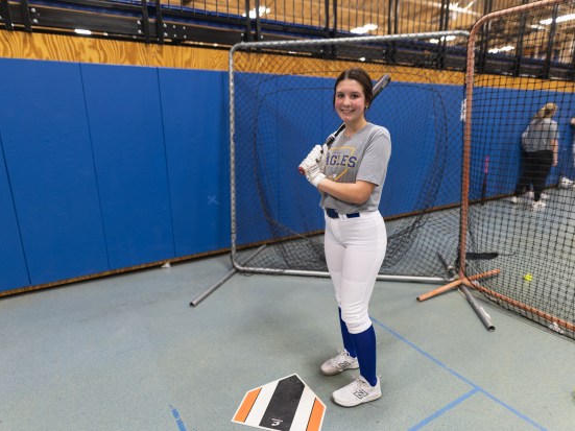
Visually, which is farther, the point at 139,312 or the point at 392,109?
the point at 392,109

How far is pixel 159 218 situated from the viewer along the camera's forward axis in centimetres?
335

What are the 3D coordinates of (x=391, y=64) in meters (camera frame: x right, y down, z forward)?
(1.37, -1.99, 4.35)

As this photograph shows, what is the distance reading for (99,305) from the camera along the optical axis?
276cm

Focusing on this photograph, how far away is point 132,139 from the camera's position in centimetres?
309

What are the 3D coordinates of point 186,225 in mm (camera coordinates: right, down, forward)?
(-1067, 110, 3495)

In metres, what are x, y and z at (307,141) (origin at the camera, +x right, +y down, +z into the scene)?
(0.24, -0.88, 3.93)

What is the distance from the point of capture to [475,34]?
8.05 ft

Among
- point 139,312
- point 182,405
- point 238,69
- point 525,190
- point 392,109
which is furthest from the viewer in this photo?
point 525,190

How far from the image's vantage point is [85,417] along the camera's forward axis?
1.67m

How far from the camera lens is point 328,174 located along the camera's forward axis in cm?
164

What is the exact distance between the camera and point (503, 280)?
305 centimetres

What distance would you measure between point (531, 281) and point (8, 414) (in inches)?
154

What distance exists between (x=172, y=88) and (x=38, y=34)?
107cm

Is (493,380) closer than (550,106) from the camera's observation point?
Yes

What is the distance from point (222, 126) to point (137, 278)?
175 centimetres

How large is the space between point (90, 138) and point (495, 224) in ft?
15.9

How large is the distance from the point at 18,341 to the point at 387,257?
3143 millimetres

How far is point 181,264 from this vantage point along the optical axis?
357 cm

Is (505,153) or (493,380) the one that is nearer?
(493,380)

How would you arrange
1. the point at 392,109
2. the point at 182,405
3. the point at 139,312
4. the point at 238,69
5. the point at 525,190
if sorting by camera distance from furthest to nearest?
the point at 525,190 > the point at 392,109 > the point at 238,69 > the point at 139,312 > the point at 182,405

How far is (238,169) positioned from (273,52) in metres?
1.40

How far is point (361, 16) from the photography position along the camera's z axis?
9600 millimetres
